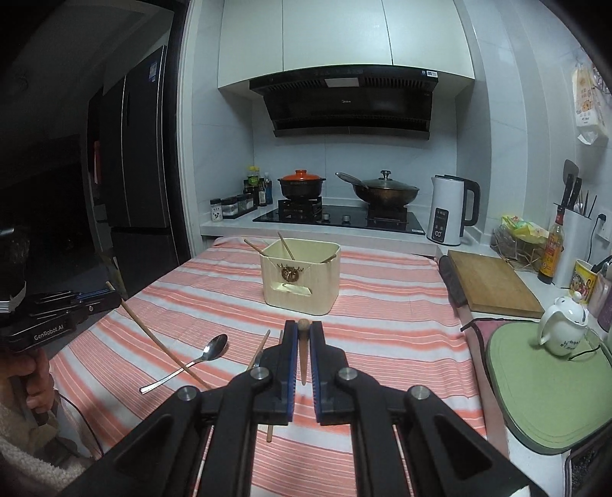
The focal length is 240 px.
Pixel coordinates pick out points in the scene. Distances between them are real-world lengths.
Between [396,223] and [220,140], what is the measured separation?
95.6cm

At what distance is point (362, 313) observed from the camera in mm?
486

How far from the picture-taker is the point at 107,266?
1.61 m

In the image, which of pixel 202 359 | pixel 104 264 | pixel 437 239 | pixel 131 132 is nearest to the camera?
pixel 202 359

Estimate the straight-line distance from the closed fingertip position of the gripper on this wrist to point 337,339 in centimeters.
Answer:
31.3

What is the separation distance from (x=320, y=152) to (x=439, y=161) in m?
0.70

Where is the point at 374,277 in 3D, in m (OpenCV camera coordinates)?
(0.201, 0.038, 0.630)

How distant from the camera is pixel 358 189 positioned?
3.140 feet

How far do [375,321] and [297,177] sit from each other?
81.0 centimetres

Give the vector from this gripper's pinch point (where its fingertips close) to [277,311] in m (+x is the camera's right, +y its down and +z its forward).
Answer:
(-0.055, 0.068, 0.379)

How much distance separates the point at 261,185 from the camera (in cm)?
134.3

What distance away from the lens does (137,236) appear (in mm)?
1163

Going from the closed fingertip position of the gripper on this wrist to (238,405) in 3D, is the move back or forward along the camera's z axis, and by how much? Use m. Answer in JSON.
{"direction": "back", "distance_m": 0.072}

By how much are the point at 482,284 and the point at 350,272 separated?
366 millimetres

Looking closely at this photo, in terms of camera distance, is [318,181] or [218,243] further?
[318,181]

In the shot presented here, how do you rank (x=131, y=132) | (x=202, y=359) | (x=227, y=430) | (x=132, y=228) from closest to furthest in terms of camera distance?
(x=227, y=430), (x=202, y=359), (x=131, y=132), (x=132, y=228)

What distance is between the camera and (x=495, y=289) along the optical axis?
39.1 centimetres

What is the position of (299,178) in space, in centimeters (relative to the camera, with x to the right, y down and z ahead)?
(-1.2, -39.5, 104.4)

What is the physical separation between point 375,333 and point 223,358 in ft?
0.94

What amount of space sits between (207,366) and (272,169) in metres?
1.29

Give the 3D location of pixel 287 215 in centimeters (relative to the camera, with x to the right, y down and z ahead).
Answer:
(-6.6, -23.2, 110.2)

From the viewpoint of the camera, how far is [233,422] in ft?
0.16

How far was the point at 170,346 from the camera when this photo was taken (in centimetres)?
39.2

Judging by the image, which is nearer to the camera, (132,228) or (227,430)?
(227,430)

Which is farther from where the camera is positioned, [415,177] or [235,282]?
[415,177]

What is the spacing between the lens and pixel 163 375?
0.32m

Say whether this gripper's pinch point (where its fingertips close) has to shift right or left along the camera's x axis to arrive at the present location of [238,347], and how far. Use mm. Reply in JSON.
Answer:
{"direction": "left", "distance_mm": 117}
